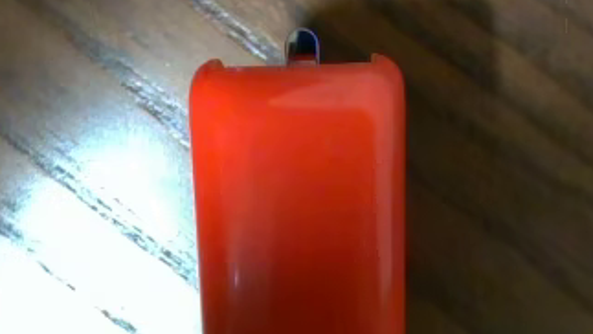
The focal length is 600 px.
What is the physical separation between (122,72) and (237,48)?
0.68 inches

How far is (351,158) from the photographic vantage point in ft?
0.204

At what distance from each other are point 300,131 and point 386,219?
0.043 ft

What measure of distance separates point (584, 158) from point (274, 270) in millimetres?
52

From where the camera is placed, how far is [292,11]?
3.31 inches

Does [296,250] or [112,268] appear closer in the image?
[296,250]

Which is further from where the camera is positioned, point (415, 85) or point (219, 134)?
point (415, 85)

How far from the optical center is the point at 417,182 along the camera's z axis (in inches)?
3.49

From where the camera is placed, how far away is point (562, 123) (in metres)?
0.085

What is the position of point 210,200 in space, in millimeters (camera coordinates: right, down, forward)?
(-9, 4, 64)

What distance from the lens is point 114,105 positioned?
8.9cm

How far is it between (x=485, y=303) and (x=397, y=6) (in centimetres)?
4.8

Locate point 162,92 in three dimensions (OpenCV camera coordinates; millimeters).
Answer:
(-19, -11, 88)

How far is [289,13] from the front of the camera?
0.276 feet

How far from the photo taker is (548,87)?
84 millimetres

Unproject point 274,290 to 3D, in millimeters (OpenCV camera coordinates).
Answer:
(-2, 13, 63)

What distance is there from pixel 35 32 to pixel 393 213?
2.31 inches

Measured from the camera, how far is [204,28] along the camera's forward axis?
8.5cm

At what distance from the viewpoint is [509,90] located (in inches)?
3.33

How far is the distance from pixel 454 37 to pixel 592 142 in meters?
0.026

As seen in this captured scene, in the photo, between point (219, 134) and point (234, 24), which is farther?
point (234, 24)
